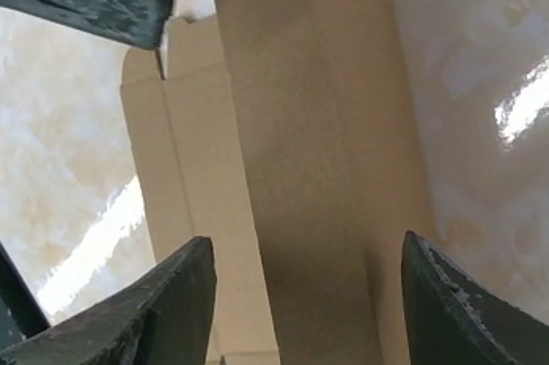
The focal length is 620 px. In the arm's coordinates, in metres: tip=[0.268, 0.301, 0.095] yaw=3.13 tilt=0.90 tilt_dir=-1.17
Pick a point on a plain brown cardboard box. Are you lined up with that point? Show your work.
Plain brown cardboard box: at (312, 44)
Spot straight below the gripper: (308, 250)
Error right in the picture ≈ 0.001 m
Error up in the picture ≈ 0.049 m
Picture right, in the arm's axes = (cos(yaw), sin(yaw)) = (cos(3.13), sin(3.13)) = (-1.000, 0.012)
Picture up, in the arm's axes = (-sin(yaw), cos(yaw)) = (-0.012, -1.000)
Move = error right · picture right + error up · picture up = 0.001 · (-1.000, 0.012) + 0.049 · (-0.012, -1.000) = (-0.002, -0.049) m
Target = tip + move = (0.268, 0.301) + (-0.002, -0.049) = (0.266, 0.252) m
Length of the move = √((-0.002)² + (-0.049)²) = 0.049 m
Lined up (within 0.02 m)? 0.049 ≥ 0.02, so no
